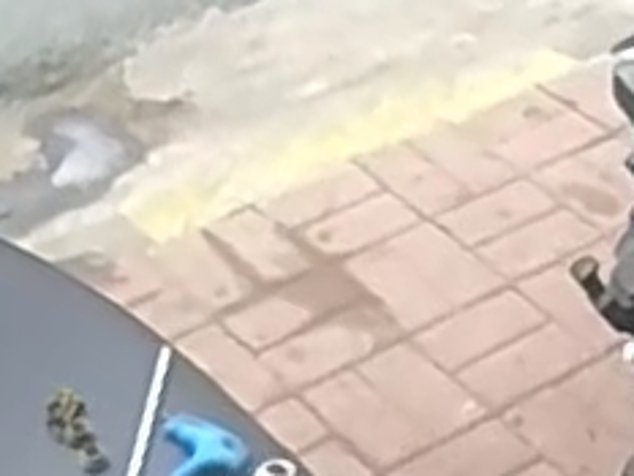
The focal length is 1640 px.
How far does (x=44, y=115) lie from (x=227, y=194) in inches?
15.69

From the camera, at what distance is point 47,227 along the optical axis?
8.744ft

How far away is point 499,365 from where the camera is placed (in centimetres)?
236.0

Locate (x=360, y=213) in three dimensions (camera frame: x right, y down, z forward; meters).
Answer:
(0.071, -0.040, 2.692)

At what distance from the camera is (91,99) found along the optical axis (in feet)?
9.65

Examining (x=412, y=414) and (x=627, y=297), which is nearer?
(x=627, y=297)

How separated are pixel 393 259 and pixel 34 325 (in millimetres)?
1421

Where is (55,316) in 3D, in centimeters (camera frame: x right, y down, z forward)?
(-19.1, 5.8, 121.1)

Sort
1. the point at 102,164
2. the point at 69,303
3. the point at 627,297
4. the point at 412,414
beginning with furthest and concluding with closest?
the point at 102,164
the point at 412,414
the point at 69,303
the point at 627,297

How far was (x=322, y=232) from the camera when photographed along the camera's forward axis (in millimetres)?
2642

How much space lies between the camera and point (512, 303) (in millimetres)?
2465

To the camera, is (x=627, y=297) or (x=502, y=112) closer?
(x=627, y=297)

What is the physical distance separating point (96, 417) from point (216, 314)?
138.4 cm

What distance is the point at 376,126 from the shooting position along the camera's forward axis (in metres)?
2.94

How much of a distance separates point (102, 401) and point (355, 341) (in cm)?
130.2

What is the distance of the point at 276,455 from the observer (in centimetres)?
109.3

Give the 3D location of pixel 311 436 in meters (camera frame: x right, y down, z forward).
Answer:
(-0.008, 0.275, 2.269)

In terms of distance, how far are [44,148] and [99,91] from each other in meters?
0.15

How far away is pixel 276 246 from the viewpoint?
262.6 cm

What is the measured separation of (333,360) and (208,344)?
0.19 m

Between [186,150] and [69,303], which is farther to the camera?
[186,150]

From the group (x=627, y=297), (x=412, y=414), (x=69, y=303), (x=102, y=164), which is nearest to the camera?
(x=627, y=297)

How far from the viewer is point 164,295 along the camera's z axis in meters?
2.55
